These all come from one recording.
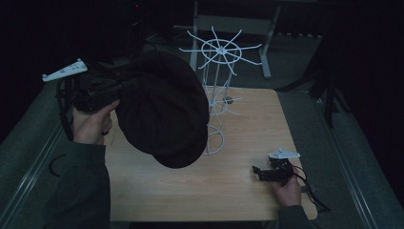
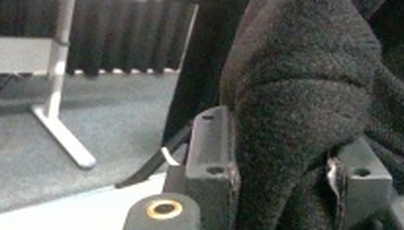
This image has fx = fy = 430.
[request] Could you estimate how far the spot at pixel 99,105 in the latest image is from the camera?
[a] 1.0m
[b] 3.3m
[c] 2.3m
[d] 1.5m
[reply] c
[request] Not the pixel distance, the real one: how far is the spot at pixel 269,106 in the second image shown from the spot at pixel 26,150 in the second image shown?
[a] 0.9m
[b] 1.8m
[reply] b
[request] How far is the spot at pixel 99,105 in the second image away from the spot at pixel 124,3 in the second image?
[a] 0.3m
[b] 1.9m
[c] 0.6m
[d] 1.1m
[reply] c
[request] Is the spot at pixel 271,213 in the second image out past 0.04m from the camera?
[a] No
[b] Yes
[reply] b
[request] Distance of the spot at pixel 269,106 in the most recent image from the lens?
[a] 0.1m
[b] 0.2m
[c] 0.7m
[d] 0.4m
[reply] a
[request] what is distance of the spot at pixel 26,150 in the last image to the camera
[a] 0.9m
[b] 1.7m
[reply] b
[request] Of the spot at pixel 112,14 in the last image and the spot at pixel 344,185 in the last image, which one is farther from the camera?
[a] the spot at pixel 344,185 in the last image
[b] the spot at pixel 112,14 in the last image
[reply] b
